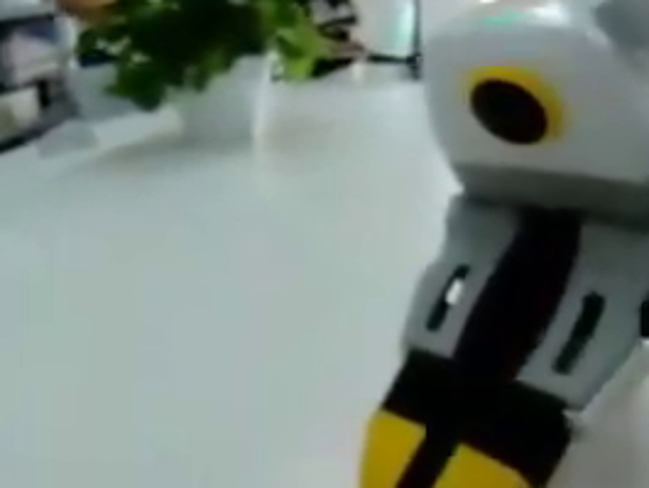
Straight-line distance, the spot at x=64, y=109 to the spot at x=427, y=251?
A. 161 cm B. 265 cm C. 98 cm
B
Let me know the depth of the spot at x=1, y=67.
A. 155 cm B. 233 cm
B
How far is the spot at x=175, y=23 beyond the spot at x=427, y=251 as seen from the camera?
A. 14 cm B. 29 cm C. 6 cm
B
Based on this photo, what's the distance between the spot at x=160, y=82 and the spot at x=1, y=67?
A. 114 cm B. 236 cm
B
